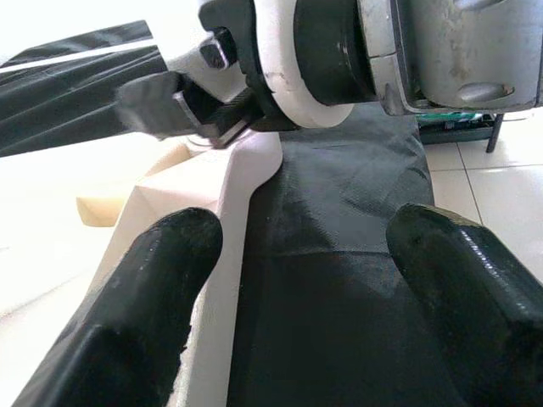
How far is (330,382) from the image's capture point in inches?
6.23

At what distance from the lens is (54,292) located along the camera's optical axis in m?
0.229

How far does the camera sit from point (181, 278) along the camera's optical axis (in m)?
0.072

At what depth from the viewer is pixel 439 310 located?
0.074 m

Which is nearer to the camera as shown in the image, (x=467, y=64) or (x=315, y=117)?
(x=467, y=64)

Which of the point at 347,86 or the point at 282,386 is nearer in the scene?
the point at 347,86

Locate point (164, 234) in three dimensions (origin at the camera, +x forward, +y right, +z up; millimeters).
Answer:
(78, -25, -7)

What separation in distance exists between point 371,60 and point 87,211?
25.2cm

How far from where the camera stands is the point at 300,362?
16.8 centimetres

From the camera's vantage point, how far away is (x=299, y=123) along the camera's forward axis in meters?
0.114

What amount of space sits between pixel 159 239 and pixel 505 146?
1.101m

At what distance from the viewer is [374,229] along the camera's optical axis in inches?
8.36

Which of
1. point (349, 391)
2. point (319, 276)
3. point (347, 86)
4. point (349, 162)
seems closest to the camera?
point (347, 86)

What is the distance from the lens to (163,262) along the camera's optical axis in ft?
0.231

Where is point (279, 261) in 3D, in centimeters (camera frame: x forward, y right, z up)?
(21.5, 0.2, -3.5)

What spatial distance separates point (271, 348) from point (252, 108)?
0.122 metres

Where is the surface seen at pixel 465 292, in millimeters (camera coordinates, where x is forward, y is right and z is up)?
(66, 36, -16)

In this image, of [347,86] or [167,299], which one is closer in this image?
[167,299]

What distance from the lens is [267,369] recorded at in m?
0.170

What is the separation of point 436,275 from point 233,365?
0.427 ft

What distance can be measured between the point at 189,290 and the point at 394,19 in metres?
0.079

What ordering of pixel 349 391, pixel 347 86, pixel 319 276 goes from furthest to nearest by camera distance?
pixel 319 276
pixel 349 391
pixel 347 86

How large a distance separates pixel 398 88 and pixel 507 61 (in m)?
0.024
